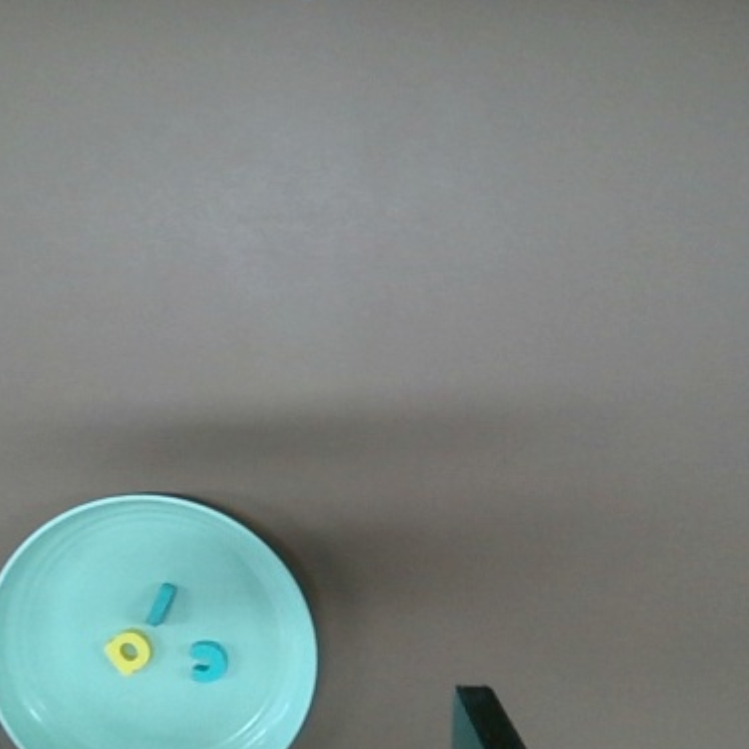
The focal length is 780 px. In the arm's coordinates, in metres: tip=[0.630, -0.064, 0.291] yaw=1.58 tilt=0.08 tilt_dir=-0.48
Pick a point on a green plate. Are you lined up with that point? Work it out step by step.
Green plate: pixel (40, 704)
Where the gripper would land: (278, 433)
Error right in the image: about -0.149 m
Error up in the image: about -0.166 m
Image right, in the arm's axes = (cos(yaw), sin(yaw)) = (cos(1.58), sin(1.58)) = (-0.009, 1.000)
Image up, in the arm's axes = (-sin(yaw), cos(yaw)) = (-1.000, -0.009)
Move = error right * image right + error up * image up = -0.149 * (-0.009, 1.000) + (-0.166) * (-1.000, -0.009) = (0.167, -0.148) m
Target = tip + move = (0.630, -0.064) + (0.167, -0.148) = (0.797, -0.212) m
Distance to move = sqrt(0.167^2 + (-0.148)^2) = 0.223 m
Lined up (within 0.02 m)? 0.223 >= 0.02, so no
